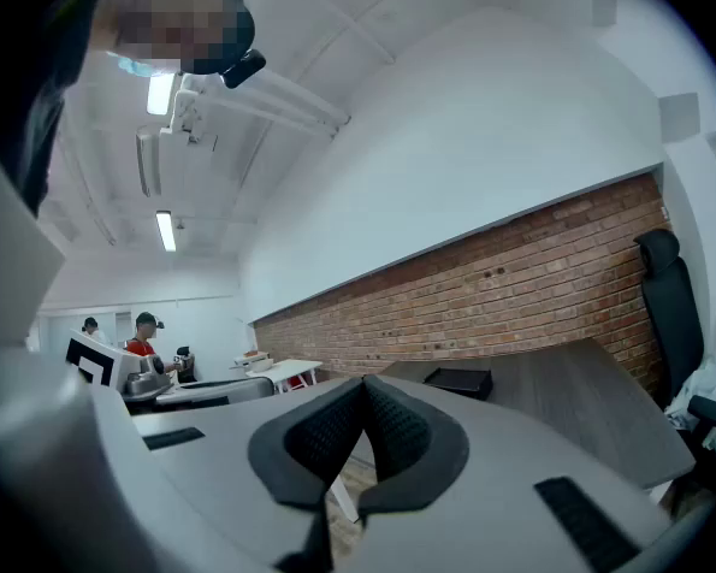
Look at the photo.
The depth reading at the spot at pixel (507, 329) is 76.5 centimetres.
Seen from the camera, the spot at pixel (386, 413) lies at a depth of 8.4 centimetres.
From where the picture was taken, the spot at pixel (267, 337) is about 309.5 centimetres away.
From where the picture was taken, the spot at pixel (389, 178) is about 106.3 centimetres away.
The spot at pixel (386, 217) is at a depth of 109.8 centimetres.
